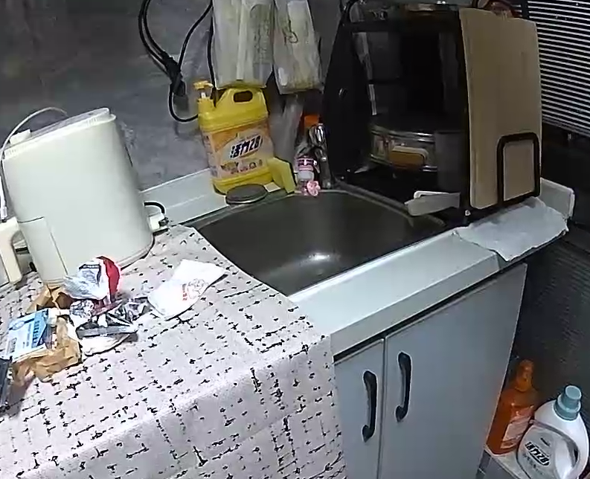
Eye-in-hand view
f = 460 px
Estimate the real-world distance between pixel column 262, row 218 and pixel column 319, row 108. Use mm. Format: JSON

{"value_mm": 315}

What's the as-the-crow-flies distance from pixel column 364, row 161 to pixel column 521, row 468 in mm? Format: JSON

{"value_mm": 739}

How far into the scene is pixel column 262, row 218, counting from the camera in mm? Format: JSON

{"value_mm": 889}

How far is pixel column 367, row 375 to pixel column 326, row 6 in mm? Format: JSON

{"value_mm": 747}

